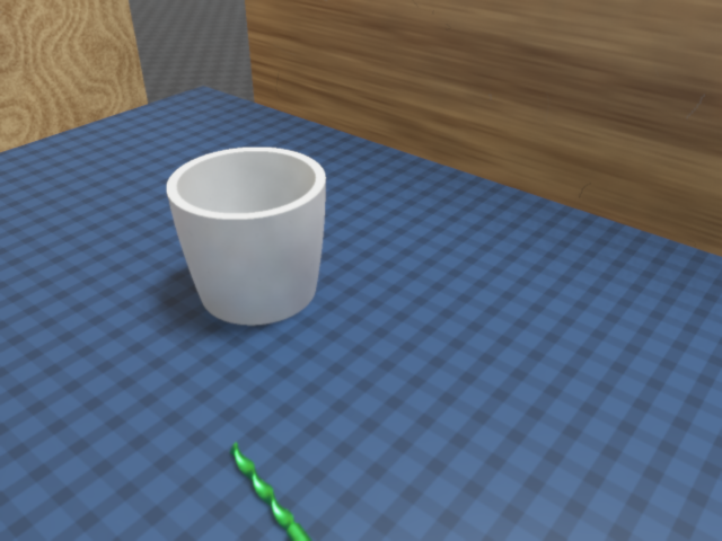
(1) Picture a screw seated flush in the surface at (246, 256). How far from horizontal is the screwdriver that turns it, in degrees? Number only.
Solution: 5
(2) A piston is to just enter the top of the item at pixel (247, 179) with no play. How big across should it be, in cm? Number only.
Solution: 5.2
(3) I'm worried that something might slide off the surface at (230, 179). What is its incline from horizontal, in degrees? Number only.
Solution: 87
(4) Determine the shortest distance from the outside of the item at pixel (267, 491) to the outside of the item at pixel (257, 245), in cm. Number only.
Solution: 6.0
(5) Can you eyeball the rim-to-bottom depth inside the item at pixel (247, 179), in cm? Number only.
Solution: 4.6
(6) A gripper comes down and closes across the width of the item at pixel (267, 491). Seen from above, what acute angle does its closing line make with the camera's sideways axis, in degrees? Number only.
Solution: 36
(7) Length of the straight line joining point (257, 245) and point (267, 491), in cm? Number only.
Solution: 8.4
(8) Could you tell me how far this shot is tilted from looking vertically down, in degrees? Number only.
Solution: 55
